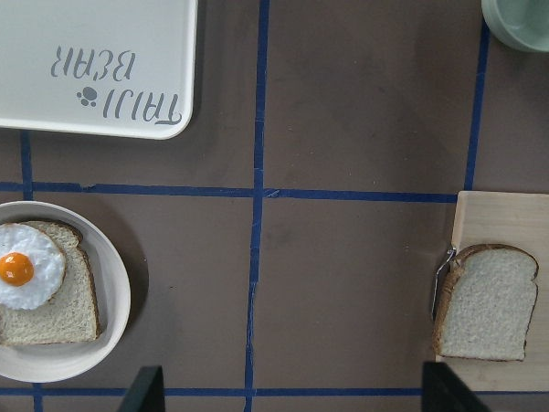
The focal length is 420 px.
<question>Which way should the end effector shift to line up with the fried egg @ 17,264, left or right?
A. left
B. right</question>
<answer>A.</answer>
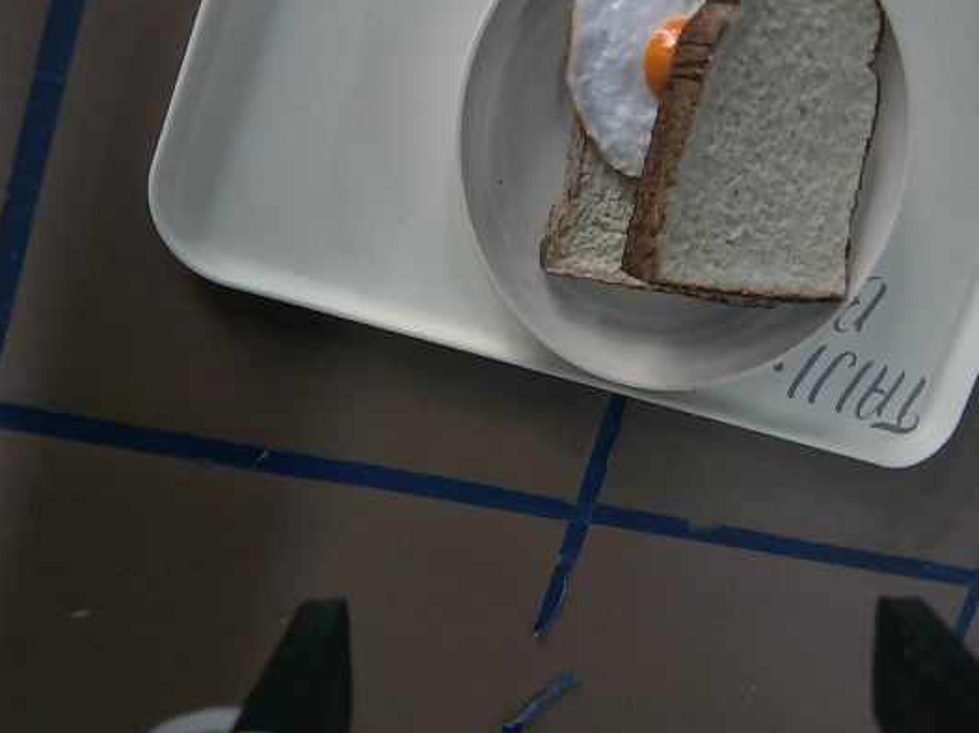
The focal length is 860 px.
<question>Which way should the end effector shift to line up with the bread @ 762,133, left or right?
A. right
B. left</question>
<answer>A.</answer>
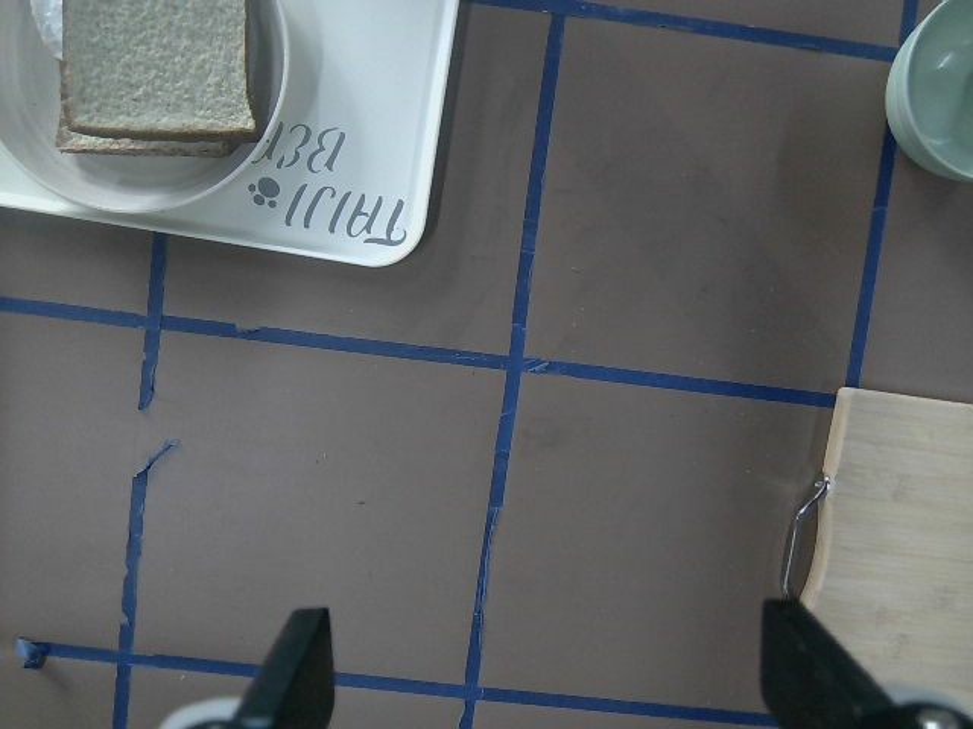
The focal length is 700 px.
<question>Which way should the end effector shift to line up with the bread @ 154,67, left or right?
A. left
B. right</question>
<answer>A.</answer>
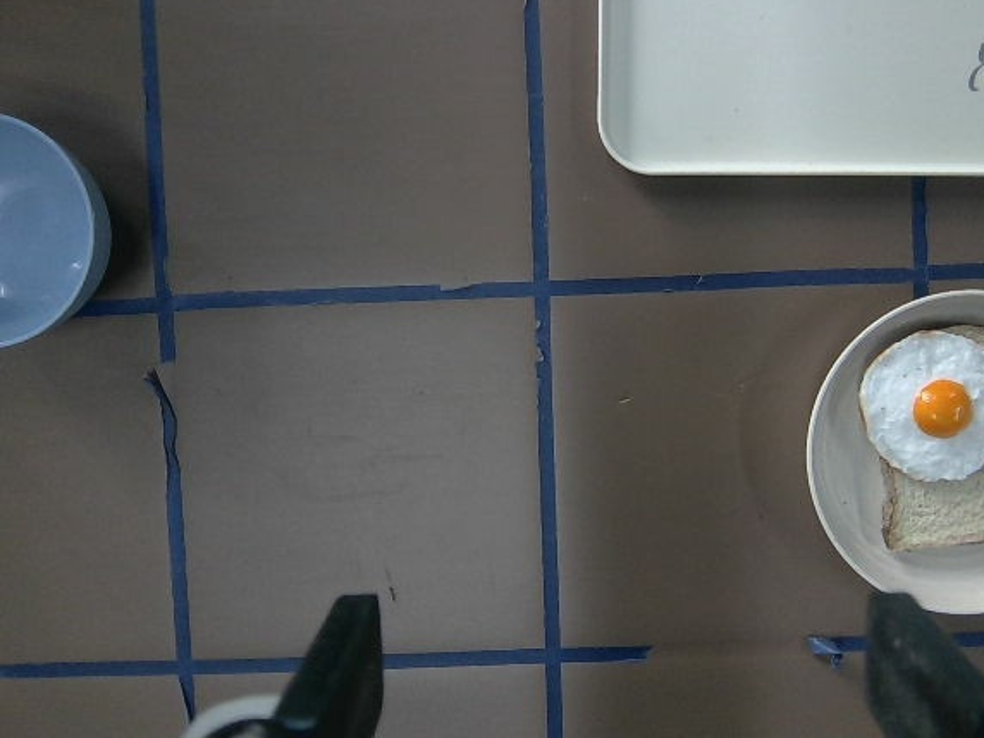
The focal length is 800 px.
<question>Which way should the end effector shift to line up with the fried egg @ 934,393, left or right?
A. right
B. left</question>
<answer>A.</answer>
